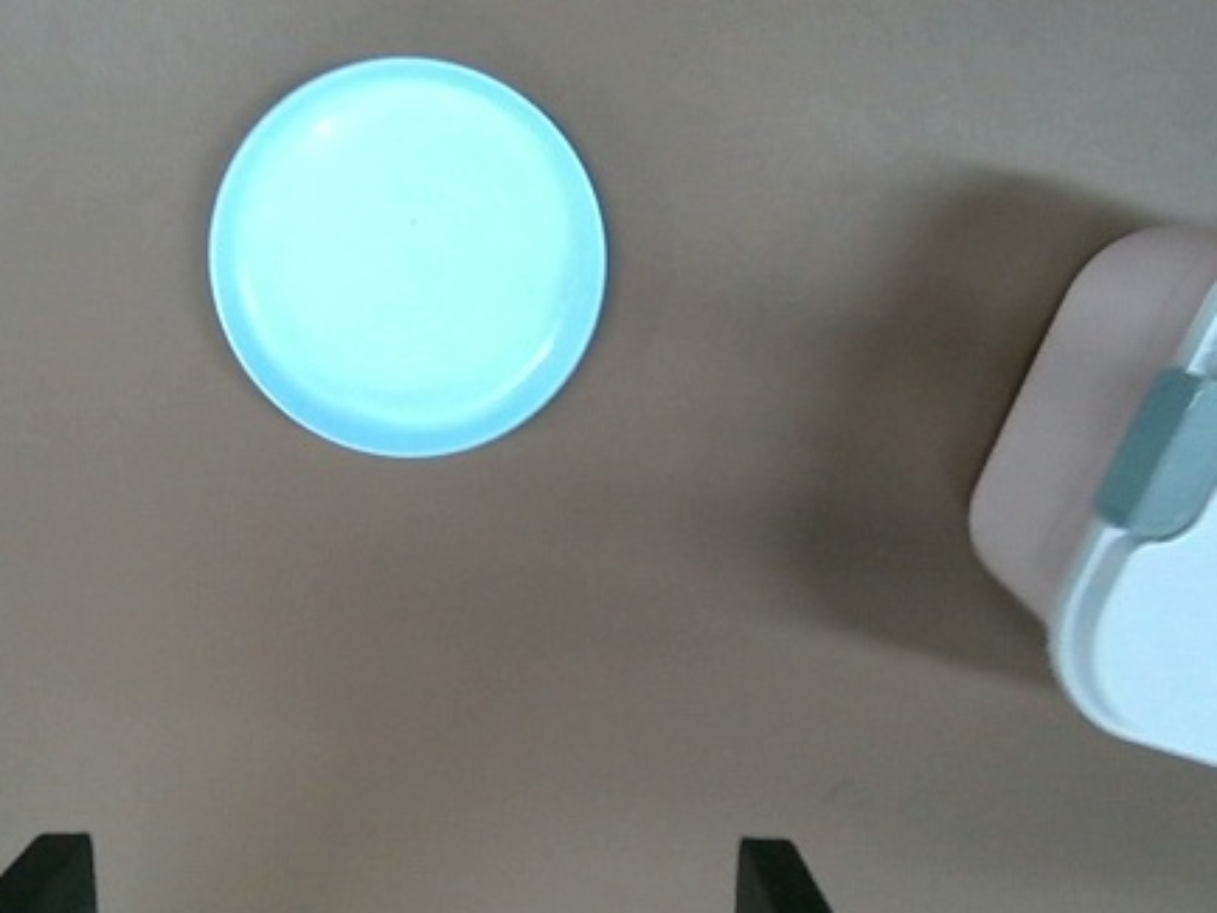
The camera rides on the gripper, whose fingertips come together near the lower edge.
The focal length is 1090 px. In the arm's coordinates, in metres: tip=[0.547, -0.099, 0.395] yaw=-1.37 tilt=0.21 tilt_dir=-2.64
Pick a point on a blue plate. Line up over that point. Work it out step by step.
Blue plate: pixel (408, 237)
Going straight down, the gripper lands at: (410, 388)
Offset right in the image: about 0.003 m
Offset up in the image: about 0.074 m
Image right, in the arm's axes = (cos(yaw), sin(yaw)) = (cos(-1.37), sin(-1.37)) = (0.199, -0.980)
Image up, in the arm's axes = (-sin(yaw), cos(yaw)) = (0.980, 0.199)
Move = offset right * image right + offset up * image up = 0.003 * (0.199, -0.980) + 0.074 * (0.980, 0.199) = (0.073, 0.012) m
Goal = tip + move = (0.547, -0.099) + (0.073, 0.012) = (0.620, -0.087) m
Distance to move = sqrt(0.073^2 + 0.012^2) = 0.074 m
Already lined up (within 0.02 m)? 0.074 >= 0.02, so no
